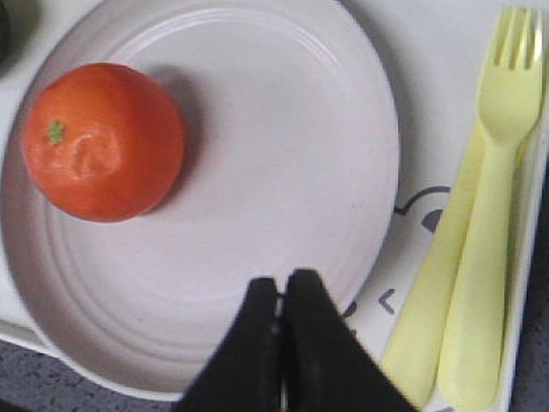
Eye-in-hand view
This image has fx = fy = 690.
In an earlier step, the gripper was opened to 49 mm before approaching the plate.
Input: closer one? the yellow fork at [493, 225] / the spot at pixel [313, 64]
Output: the yellow fork at [493, 225]
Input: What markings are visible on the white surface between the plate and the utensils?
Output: There are dark curved lines and shapes printed on the white surface.
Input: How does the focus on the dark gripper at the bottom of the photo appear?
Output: Blurred and out of focus.
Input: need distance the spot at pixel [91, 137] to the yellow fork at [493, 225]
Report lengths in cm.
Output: 16.5 cm
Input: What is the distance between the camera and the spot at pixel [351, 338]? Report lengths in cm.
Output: 9.2 cm
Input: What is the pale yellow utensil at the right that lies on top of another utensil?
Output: It is a fork.
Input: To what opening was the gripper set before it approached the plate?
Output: 49 mm
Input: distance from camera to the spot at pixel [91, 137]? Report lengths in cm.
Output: 28.3 cm
